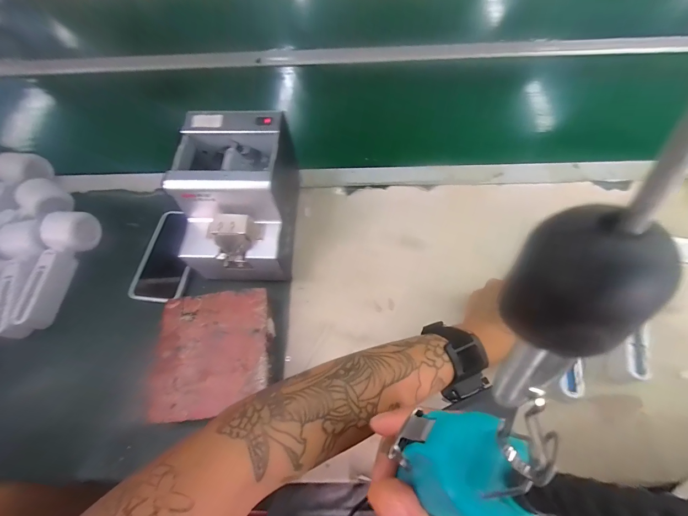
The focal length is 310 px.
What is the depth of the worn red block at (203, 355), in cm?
39.3
